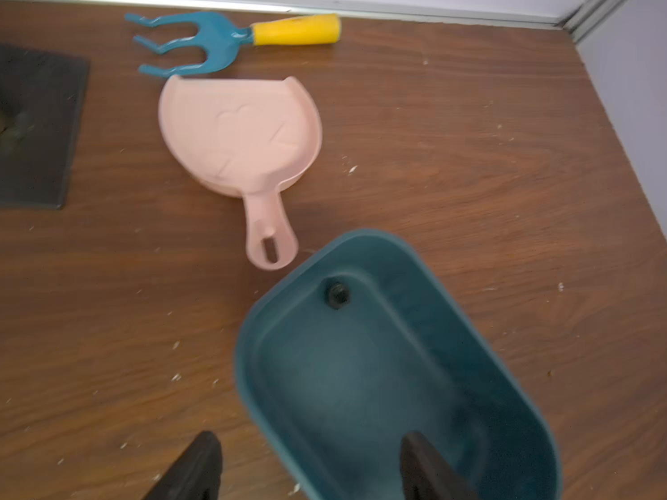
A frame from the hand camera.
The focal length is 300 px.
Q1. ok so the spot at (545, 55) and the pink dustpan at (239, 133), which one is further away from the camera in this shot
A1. the spot at (545, 55)

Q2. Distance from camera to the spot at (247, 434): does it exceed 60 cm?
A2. no

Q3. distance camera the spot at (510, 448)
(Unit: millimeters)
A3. 268 mm

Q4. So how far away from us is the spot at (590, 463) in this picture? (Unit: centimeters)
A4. 32.8 cm

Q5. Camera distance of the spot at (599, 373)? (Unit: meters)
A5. 0.367 m

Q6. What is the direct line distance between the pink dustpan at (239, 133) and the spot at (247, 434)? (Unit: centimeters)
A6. 25.6 cm

